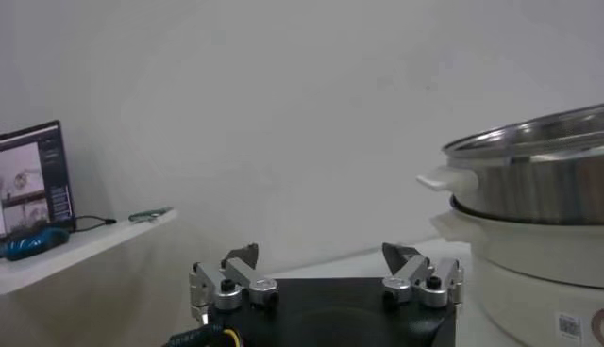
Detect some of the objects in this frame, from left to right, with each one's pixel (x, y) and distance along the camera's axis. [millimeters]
1. black laptop: [35, 190], 691 mm
2. blue computer mouse: [46, 239], 459 mm
3. green object: [152, 214], 578 mm
4. white electric steamer pot: [528, 198], 276 mm

